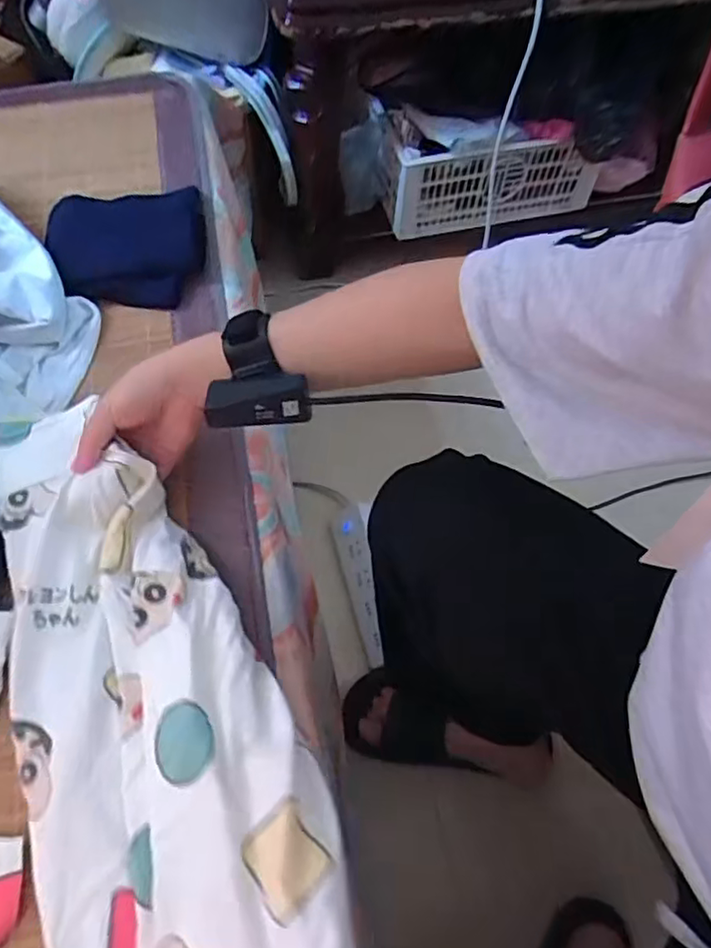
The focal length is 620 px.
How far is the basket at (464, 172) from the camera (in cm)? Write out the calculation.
Endpoints: (386, 172), (594, 188)
Real size: about 36.6 cm
Apparent size = sqrt((594 - 386)^2 + (188 - 172)^2) = 209 px
Distance = focal length * real size / apparent size = 620 * 36.6 / 209 = 108.6 cm
